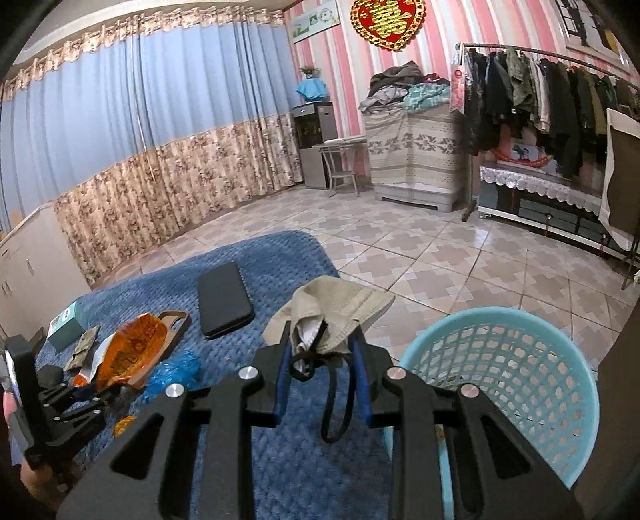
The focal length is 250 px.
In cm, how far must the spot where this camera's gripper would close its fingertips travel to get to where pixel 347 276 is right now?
112.3

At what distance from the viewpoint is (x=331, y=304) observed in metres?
0.12

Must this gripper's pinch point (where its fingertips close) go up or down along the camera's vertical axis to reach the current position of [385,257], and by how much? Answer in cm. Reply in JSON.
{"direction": "up", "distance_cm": 6.3}

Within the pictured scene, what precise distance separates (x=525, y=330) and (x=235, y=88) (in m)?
2.98

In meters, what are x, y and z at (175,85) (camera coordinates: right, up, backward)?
(-1.453, 1.759, -1.648)

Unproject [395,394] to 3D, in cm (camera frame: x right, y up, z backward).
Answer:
(2.4, -4.1, -6.7)

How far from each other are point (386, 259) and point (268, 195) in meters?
2.00

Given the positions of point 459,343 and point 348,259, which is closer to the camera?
point 459,343

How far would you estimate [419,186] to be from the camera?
5.836ft

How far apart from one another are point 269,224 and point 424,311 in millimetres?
1502

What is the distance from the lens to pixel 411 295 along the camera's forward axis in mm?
1037

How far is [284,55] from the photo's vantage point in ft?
7.44

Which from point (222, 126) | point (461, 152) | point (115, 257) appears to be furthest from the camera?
point (222, 126)

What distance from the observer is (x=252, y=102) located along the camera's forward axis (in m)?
2.27

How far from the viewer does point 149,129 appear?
166.8 cm

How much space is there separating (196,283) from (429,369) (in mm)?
402

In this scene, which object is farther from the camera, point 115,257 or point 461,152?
point 115,257

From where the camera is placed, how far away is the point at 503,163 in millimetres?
1424

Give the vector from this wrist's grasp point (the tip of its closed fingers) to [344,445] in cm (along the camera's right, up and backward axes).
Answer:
(1.8, -11.4, -3.3)

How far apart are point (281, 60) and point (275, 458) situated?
343.8 cm

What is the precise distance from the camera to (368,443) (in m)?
0.16

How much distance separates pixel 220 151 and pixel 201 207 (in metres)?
0.64

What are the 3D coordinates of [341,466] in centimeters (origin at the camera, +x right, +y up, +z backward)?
(1.6, -16.0, -14.4)

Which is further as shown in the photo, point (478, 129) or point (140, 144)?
point (140, 144)

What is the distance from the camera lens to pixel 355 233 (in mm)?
1655

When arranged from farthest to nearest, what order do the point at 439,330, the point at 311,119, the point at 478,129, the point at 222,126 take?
the point at 311,119, the point at 222,126, the point at 478,129, the point at 439,330

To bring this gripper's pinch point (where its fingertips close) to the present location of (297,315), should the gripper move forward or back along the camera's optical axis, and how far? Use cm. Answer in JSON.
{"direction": "back", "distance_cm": 1.9}
